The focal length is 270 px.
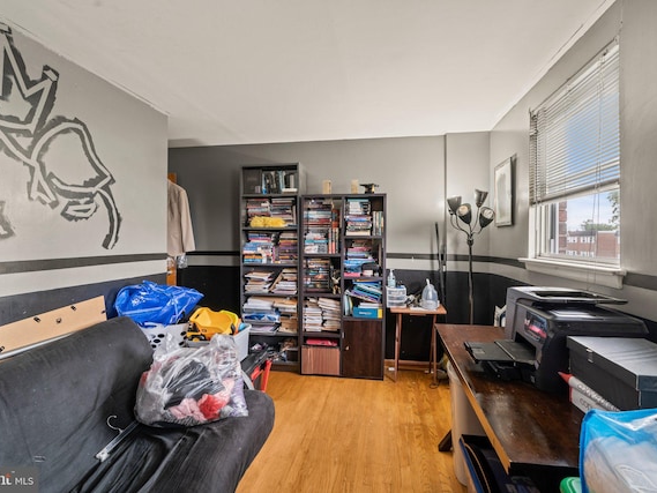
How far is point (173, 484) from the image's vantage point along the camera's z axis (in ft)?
3.18

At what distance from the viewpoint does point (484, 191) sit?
2.55m

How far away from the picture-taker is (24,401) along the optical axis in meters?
0.98

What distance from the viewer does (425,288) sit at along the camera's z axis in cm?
267

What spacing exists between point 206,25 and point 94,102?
998mm

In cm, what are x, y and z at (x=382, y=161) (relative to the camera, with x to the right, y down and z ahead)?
(59, -92, 291)

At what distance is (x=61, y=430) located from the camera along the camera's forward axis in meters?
1.04

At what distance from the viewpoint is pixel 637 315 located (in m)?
1.06

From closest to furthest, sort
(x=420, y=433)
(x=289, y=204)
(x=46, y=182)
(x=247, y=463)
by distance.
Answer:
(x=247, y=463) < (x=46, y=182) < (x=420, y=433) < (x=289, y=204)

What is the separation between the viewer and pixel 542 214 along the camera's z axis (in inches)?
74.4

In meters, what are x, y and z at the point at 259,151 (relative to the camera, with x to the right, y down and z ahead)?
(-0.79, -1.08, 3.09)

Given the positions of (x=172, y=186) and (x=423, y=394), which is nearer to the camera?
(x=423, y=394)

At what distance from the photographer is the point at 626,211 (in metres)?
1.15

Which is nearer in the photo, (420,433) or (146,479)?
(146,479)

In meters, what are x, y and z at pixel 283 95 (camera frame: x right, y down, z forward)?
(-0.35, -1.16, 2.08)

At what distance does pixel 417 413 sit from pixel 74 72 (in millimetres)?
3292

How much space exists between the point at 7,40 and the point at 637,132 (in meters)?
2.92

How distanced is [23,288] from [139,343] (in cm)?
63

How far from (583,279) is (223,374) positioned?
1.86 m

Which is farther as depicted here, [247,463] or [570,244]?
[570,244]

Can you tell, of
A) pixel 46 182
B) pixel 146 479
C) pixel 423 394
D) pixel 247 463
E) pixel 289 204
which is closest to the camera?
pixel 146 479

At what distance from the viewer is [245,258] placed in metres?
2.82

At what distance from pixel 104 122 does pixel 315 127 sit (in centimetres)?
166
